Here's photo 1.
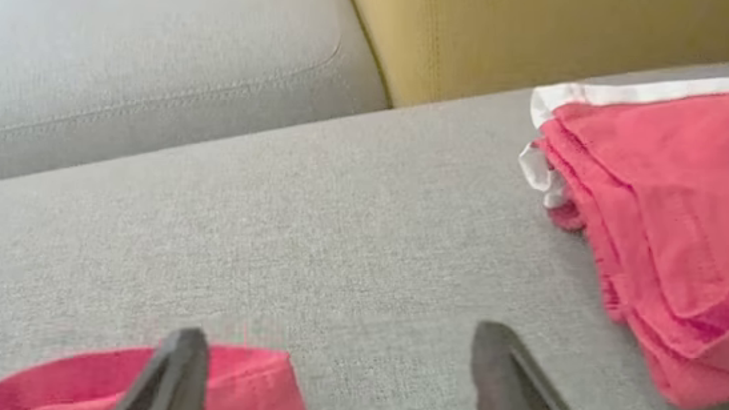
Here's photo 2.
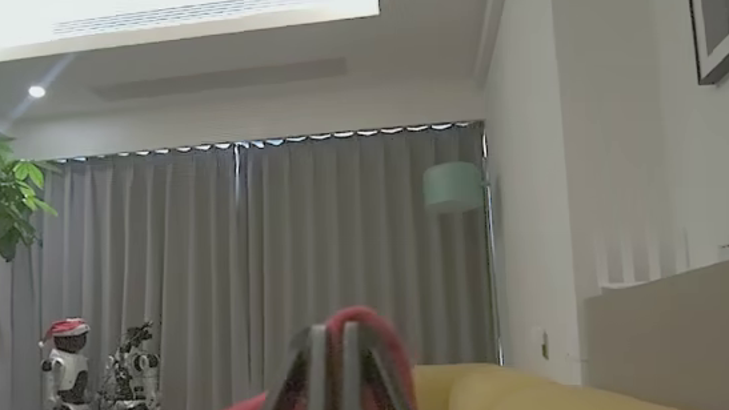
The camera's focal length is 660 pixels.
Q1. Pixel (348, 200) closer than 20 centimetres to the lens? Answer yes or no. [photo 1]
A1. No.

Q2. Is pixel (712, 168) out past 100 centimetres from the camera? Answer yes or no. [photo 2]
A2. Yes.

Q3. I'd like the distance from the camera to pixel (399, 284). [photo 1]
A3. The camera is separated from pixel (399, 284) by 27.4 centimetres.

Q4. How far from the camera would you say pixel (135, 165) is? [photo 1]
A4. Measured from the camera, pixel (135, 165) is 41.1 centimetres away.

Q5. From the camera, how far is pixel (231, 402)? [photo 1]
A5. Seen from the camera, pixel (231, 402) lies at a depth of 20.0 centimetres.

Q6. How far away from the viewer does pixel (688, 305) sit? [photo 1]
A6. From where the picture was taken, pixel (688, 305) is about 20.1 centimetres away.

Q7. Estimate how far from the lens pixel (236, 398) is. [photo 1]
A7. The distance from the camera to pixel (236, 398) is 20.2 centimetres.

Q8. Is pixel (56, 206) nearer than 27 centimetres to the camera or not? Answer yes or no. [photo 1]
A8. No.

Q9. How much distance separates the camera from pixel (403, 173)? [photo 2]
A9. The estimated depth of pixel (403, 173) from the camera is 412.4 centimetres.

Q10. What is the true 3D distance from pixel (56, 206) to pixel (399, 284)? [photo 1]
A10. The distance from pixel (56, 206) to pixel (399, 284) is 21.7 centimetres.

